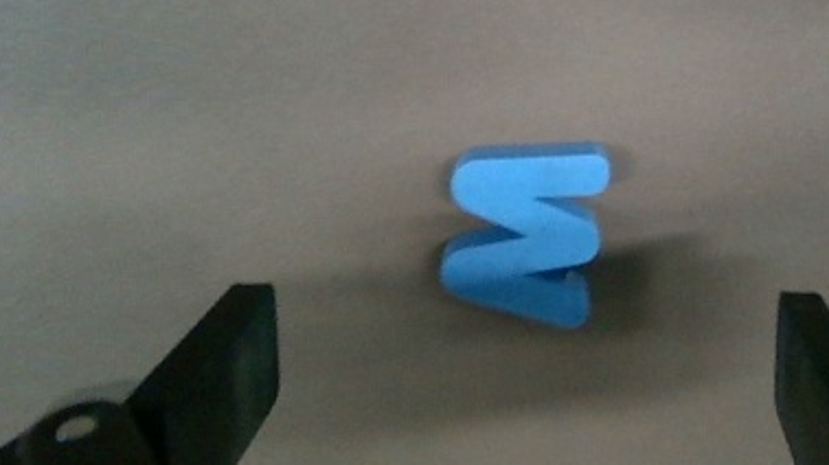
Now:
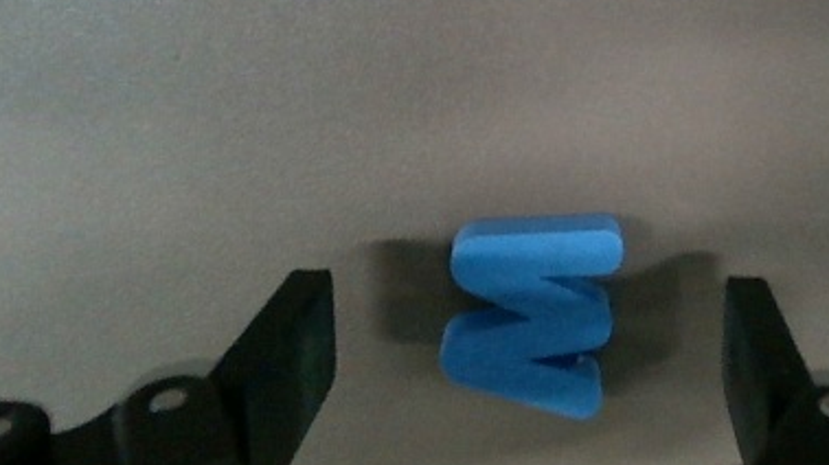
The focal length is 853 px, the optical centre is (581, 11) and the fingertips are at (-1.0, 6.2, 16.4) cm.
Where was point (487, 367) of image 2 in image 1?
[481, 280]
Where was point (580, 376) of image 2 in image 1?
[568, 289]
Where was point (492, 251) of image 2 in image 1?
[486, 174]
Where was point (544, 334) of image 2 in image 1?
[535, 251]
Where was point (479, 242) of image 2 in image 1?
[474, 166]
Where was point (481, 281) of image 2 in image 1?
[476, 202]
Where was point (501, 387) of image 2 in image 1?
[493, 298]
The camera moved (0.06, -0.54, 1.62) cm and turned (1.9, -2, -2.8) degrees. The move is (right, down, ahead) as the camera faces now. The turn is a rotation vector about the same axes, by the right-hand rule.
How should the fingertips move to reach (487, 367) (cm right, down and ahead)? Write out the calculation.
Same point in image 1: (481, 280)
Lens distortion: small
Corrected for the turn = (481, 280) rotated by (-1.9, 2, 2.8) degrees = (496, 306)
Shift in y = 306 - 367 = -61 px
Pixels from centre = 306 - 11 = 295 px
Depth = (focal length · move down - pixels from centre · move ahead) / shift = (853 · (-0.54) - 295 · 1.62) / (-61) = (-460.62 - 477.9) / (-61) = -938.52 / (-61) = 15.4 cm
Right of the camera = (x - centre x) · depth / focal length = (487 - 581) · 15.4 / 853 = -1.7 cm
Down from the camera = (y - centre y) · depth / focal length = (367 - 11) · 15.4 / 853 = 6.4 cm
From the fingertips = (right, down, depth) - fingertips = (-1.7, 6.4, 15.4) - (-1.0, 6.2, 16.4) = (-0.7, 0.2, -1.0) cm
If I closed now, would that point be between the fingertips? yes
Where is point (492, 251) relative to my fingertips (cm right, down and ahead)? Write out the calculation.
Same point in image 1: (486, 174)
Lens distortion: small
Corrected for the turn = (486, 174) rotated by (-1.9, 2, 2.8) degrees = (507, 199)
Shift in y = 199 - 251 = -52 px
Pixels from centre = 199 - 11 = 188 px
Depth = (focal length · move down - pixels from centre · move ahead) / shift = (853 · (-0.54) - 188 · 1.62) / (-52) = (-460.62 - 304.56) / (-52) = -765.18 / (-52) = 14.7 cm
Right of the camera = (x - centre x) · depth / focal length = (492 - 581) · 14.7 / 853 = -1.5 cm
Down from the camera = (y - centre y) · depth / focal length = (251 - 11) · 14.7 / 853 = 4.1 cm
From the fingertips = (right, down, depth) - fingertips = (-1.5, 4.1, 14.7) - (-1.0, 6.2, 16.4) = (-0.5, -2.1, -1.7) cm
If I closed now, would that point be between the fingertips? no
